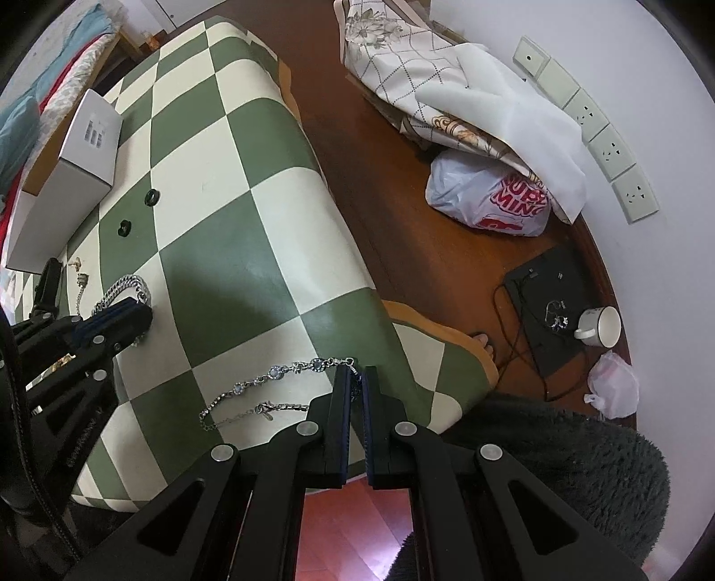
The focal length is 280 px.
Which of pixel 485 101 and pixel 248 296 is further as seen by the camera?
pixel 485 101

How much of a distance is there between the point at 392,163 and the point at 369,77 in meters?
0.23

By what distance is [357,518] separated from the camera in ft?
1.74

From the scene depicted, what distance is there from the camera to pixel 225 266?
5.50 inches

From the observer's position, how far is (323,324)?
0.435 feet

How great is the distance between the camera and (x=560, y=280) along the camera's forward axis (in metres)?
0.51

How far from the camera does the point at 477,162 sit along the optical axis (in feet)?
1.40

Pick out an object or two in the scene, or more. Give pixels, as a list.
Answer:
- slim gem-set bracelet (272,373)

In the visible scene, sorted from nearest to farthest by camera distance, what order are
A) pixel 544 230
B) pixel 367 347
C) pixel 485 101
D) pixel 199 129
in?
pixel 367 347
pixel 199 129
pixel 485 101
pixel 544 230

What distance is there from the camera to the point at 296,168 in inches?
5.63

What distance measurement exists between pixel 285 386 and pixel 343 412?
0.06 metres

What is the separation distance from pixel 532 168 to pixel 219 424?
47.5 cm

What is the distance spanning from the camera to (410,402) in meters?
0.13

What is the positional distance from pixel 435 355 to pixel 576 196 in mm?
431

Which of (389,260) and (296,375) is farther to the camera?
(389,260)

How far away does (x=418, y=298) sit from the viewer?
571 mm

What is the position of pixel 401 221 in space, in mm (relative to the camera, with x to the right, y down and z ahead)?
(101, -182, 587)

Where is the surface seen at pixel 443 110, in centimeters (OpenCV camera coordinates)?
(15.0, -32.8, 36.7)
